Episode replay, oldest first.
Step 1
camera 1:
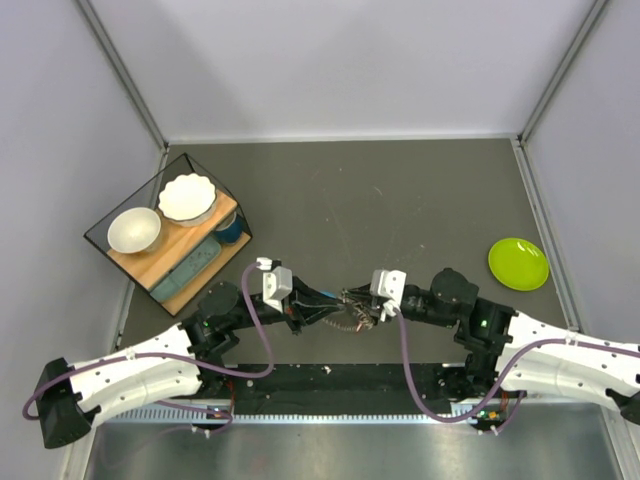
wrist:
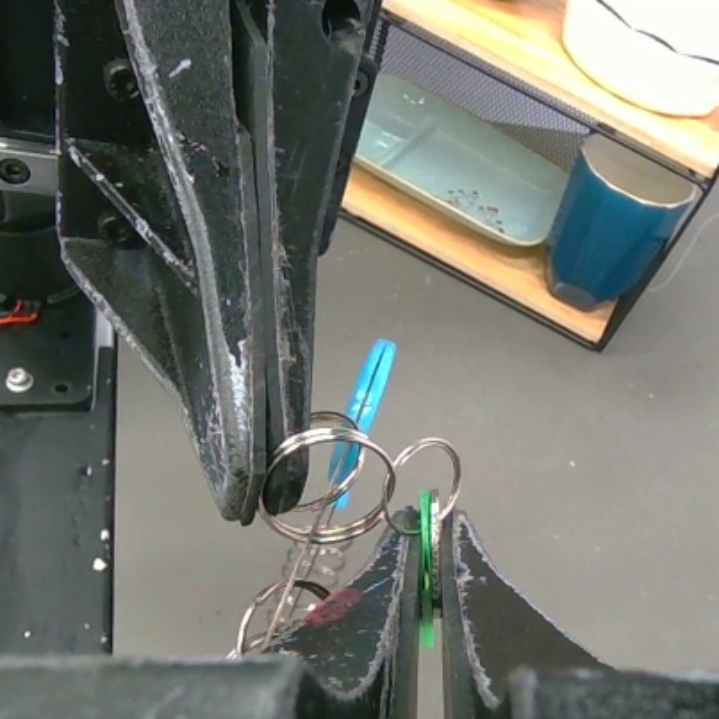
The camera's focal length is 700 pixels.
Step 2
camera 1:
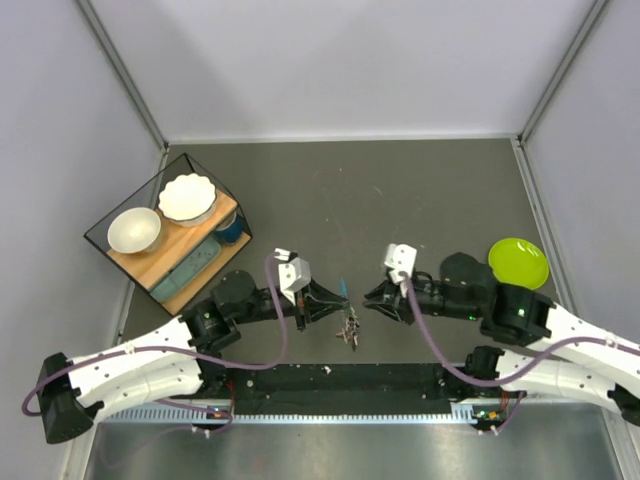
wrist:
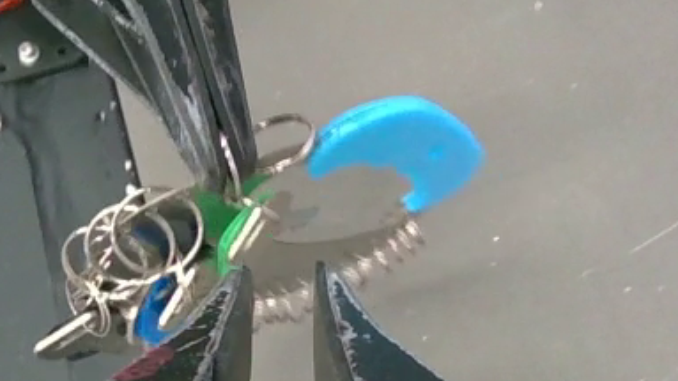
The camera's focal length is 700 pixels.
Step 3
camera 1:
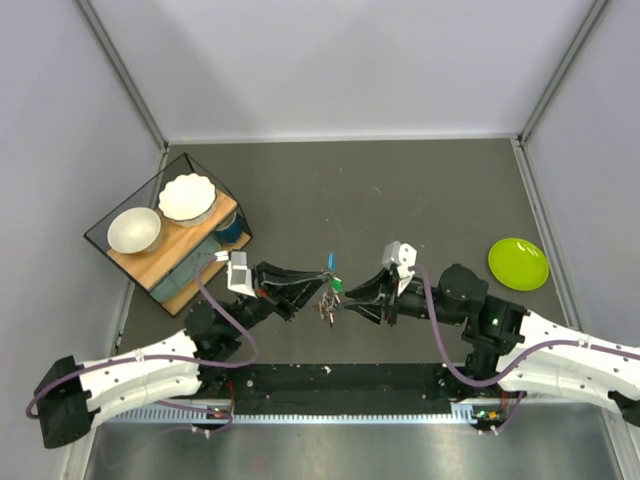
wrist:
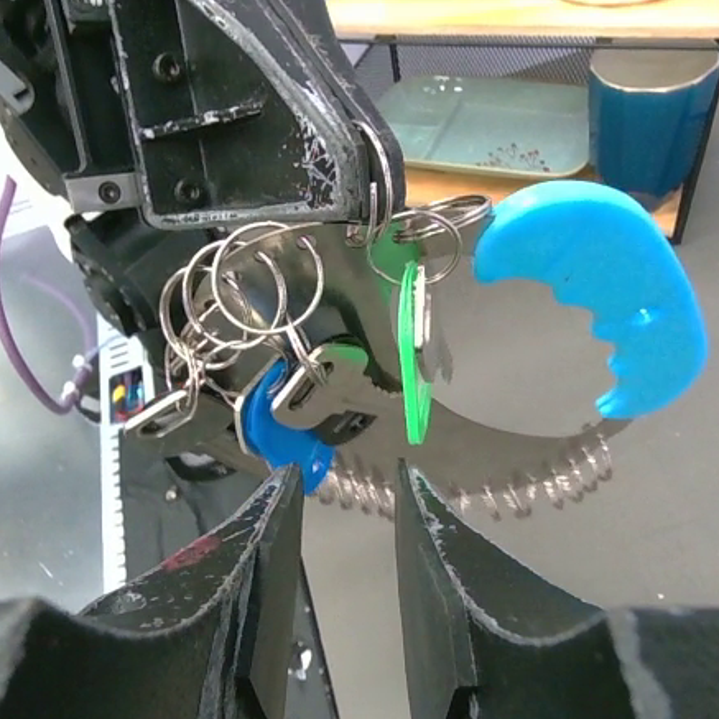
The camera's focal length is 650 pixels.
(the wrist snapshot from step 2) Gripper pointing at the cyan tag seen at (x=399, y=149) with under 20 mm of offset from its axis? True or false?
False.

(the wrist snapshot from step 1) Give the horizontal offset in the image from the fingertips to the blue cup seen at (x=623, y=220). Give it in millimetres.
Right 119 mm.

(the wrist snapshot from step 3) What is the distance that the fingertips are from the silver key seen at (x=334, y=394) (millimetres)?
20 mm.

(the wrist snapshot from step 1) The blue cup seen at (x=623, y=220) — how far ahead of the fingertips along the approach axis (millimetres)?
328 mm.

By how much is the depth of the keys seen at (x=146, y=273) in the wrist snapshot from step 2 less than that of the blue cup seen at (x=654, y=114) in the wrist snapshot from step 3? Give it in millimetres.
249 mm.

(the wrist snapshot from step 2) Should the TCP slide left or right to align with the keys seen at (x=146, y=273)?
Left.

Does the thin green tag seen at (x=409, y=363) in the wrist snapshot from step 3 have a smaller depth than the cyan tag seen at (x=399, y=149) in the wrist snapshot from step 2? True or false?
True.

